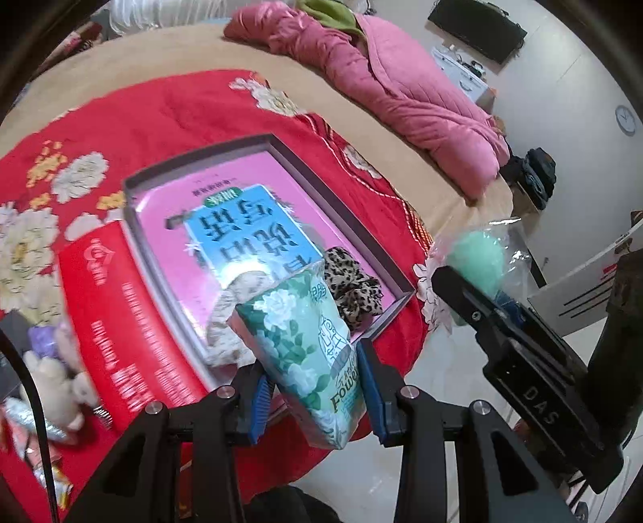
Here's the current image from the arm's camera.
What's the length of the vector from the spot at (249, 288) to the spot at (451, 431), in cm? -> 17.6 cm
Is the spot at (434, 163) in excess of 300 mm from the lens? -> yes
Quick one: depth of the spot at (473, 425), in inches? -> 2.2 in
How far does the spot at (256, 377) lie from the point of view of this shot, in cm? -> 8.7 cm
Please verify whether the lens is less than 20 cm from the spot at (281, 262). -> no
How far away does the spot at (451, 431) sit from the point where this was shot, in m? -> 0.062 m
